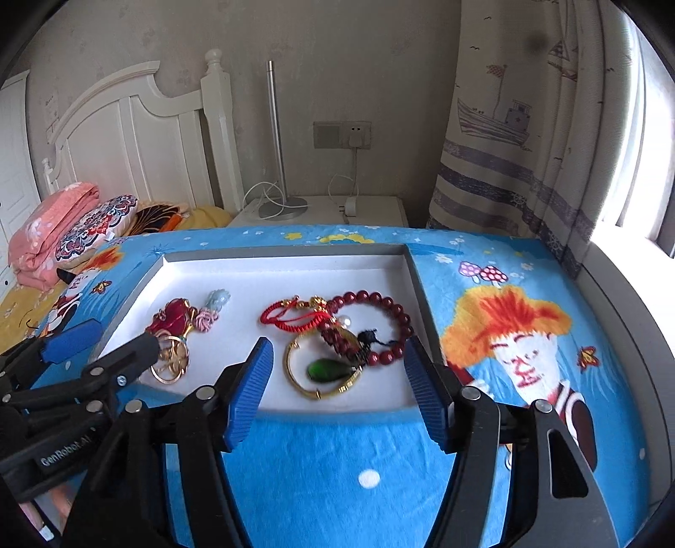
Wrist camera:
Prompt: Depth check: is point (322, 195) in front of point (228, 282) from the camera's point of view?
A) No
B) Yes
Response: A) No

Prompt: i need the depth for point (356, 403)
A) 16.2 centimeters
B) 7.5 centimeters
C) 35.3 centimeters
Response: A) 16.2 centimeters

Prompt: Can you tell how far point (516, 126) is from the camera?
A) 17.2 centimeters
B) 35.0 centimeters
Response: B) 35.0 centimeters

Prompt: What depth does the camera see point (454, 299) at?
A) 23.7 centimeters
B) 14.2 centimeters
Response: A) 23.7 centimeters

